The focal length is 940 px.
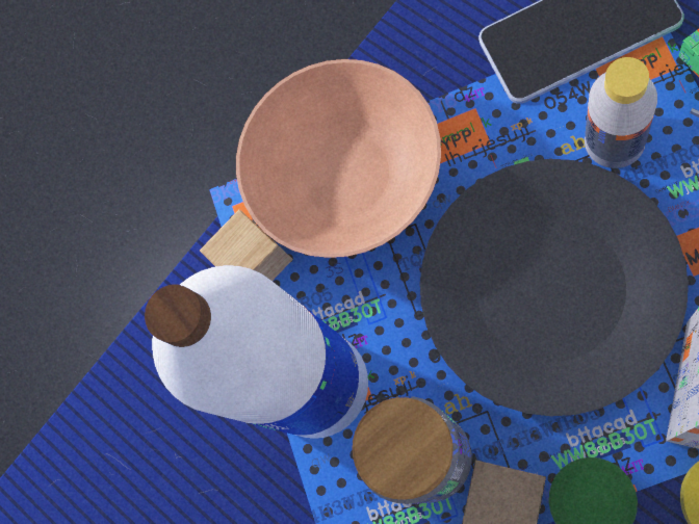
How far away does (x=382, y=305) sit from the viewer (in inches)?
30.74

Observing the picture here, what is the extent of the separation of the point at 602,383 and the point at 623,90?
0.221m

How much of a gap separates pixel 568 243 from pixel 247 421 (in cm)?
31.1

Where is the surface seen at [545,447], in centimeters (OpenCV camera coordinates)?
(15.2, 14.4, 72.7)

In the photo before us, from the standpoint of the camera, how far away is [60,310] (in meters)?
1.806

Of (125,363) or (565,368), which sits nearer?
(565,368)

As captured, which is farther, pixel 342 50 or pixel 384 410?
pixel 342 50

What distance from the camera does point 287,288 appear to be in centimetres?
80.1

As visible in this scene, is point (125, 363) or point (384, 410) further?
point (125, 363)

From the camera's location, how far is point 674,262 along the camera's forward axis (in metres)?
0.722

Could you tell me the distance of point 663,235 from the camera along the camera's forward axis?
2.390 ft

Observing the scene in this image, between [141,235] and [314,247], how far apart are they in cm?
110.7

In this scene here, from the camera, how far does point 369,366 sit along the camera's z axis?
771mm

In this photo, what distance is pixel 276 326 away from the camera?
0.535 m

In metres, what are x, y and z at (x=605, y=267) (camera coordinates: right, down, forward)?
(0.205, 0.005, 0.747)

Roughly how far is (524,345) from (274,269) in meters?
0.216

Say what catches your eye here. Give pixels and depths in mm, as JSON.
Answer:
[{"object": "jar", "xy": [411, 451], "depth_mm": 606}, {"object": "bowl", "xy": [338, 158], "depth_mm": 816}, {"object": "bottle", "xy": [620, 113], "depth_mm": 677}]

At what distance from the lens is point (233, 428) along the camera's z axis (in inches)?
30.80
